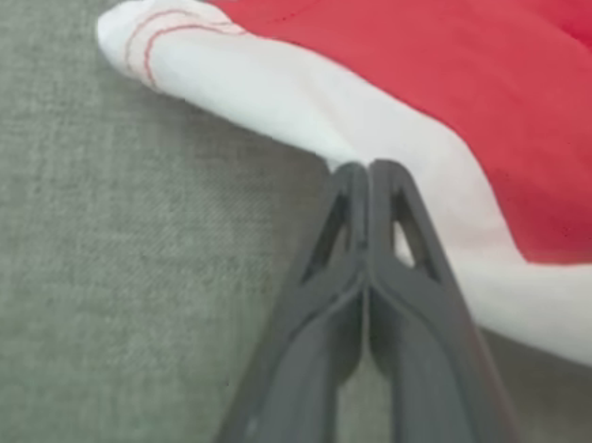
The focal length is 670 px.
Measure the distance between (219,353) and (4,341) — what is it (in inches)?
1.43

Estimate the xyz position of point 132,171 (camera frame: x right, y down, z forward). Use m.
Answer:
(-0.033, -0.011, 0.140)

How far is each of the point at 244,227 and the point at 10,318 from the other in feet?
0.149

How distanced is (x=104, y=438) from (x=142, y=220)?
0.041 m

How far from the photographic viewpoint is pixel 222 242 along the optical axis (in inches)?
5.34

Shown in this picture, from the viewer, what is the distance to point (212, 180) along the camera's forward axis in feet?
0.468

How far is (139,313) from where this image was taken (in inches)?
4.95

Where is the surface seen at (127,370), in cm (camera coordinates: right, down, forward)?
(-2.9, 2.6, 12.1)

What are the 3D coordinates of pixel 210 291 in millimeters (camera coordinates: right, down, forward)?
(-16, 13, 130)

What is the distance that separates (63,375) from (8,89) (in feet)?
0.211

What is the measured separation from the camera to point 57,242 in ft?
0.424

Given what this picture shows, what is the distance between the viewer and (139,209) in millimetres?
136

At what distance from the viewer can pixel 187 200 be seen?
0.139 meters

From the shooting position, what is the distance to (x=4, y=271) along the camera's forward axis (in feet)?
0.410

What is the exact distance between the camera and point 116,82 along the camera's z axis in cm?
15.1

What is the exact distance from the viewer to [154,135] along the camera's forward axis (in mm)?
146
